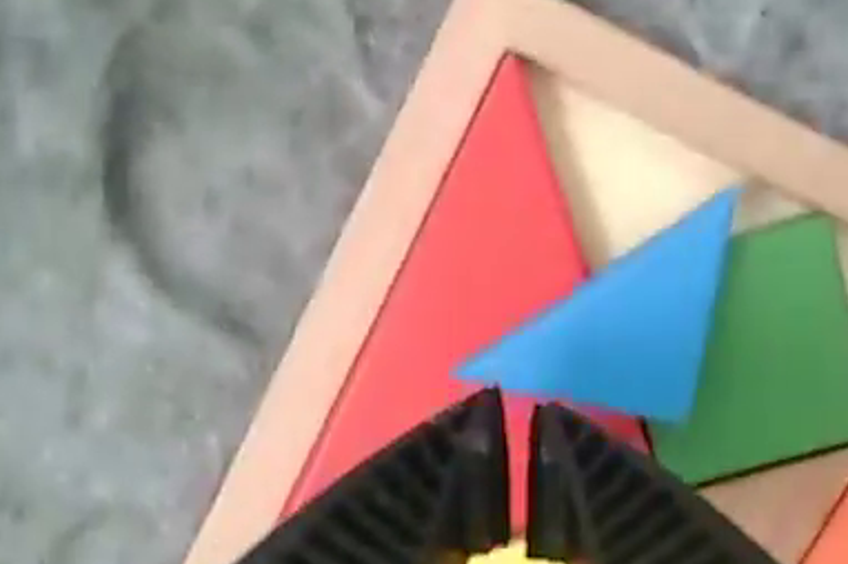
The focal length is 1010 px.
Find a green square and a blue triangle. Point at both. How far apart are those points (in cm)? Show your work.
Green square: pixel (782, 391), depth: about 15.8 cm
Blue triangle: pixel (620, 347), depth: about 15.0 cm
Difference in the image plane: about 2.7 cm
Depth difference = 15.8 - 15.0 = 0.8 cm
Total distance = sqrt(difference in the image plane^2 + depth difference^2) = sqrt(2.7^2 + 0.8^2) = 2.8 cm
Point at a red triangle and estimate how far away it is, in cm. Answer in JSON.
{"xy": [496, 254], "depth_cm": 15.2}
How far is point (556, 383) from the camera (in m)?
0.15
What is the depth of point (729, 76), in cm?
16.1
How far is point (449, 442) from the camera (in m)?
0.12
